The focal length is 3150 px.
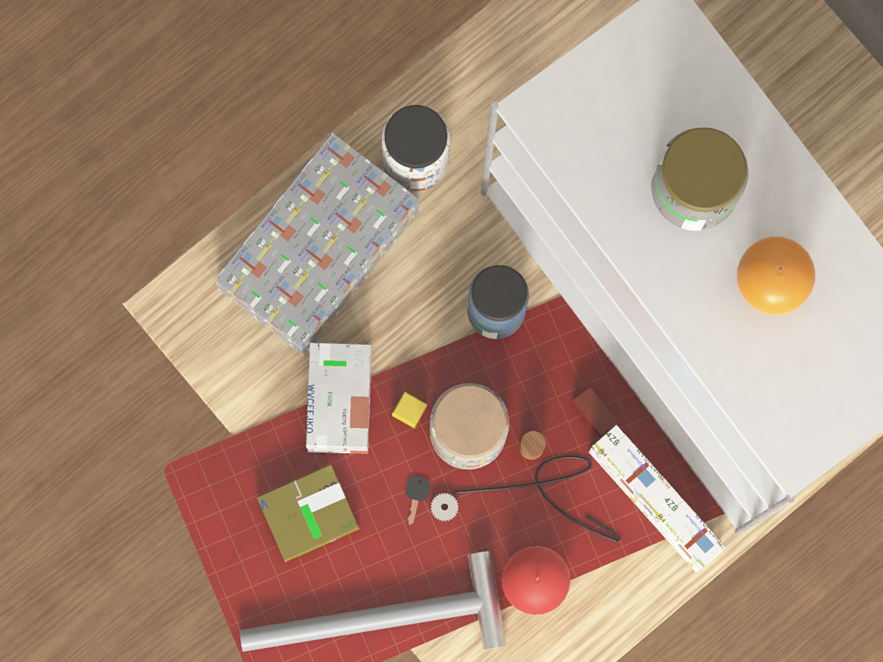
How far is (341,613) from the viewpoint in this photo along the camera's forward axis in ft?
11.845

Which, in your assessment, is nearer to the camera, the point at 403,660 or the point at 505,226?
the point at 505,226

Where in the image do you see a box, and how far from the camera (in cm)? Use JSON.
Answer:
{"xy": [318, 243], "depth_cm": 358.5}

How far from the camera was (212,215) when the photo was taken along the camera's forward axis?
4.504 m

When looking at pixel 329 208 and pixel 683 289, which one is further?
pixel 329 208

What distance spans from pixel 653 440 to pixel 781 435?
0.522 metres

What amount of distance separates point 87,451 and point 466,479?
97.0 centimetres

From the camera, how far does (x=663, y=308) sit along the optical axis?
3.158 metres

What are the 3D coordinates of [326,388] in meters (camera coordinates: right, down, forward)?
(-0.131, 0.066, 3.580)

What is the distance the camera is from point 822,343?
10.349 feet

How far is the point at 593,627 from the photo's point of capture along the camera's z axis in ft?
11.906

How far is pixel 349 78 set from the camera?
4.531m

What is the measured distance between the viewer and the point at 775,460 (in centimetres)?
313.9

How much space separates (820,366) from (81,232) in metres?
1.627

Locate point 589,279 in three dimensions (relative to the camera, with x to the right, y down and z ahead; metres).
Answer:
(0.164, -0.058, 3.497)

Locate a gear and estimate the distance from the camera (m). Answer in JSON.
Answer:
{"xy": [442, 501], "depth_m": 3.635}

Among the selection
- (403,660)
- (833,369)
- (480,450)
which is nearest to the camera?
(833,369)

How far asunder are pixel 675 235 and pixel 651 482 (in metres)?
0.476

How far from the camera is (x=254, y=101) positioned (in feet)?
14.849
